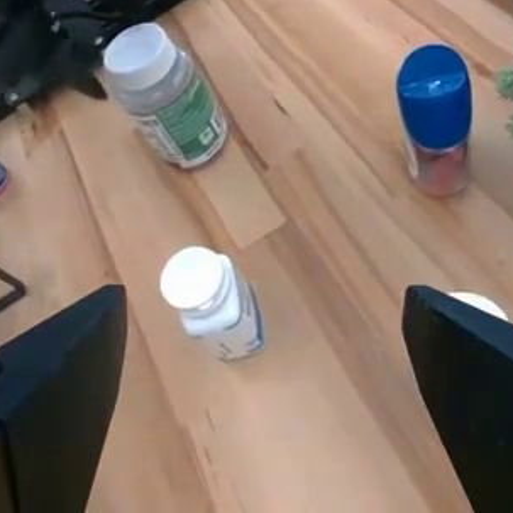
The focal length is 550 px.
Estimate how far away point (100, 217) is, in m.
0.48
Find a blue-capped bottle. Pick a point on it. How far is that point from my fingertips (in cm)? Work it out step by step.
Where the fingertips would meet: at (272, 305), depth ≈ 10.9 cm
Blue-capped bottle: at (432, 78), depth ≈ 31.2 cm
Forward = object depth - fingertip depth = 31.2 - 10.9 = 20.3 cm
Right of the fingertips ≈ 11.1 cm
Down from the fingertips ≈ -9.5 cm
Distance = sqrt(forward^2 + right^2 + down^2) = sqrt(20.3^2 + 11.1^2 + (-9.5)^2) = 25.0 cm
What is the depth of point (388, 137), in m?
0.41
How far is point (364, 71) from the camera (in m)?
0.45
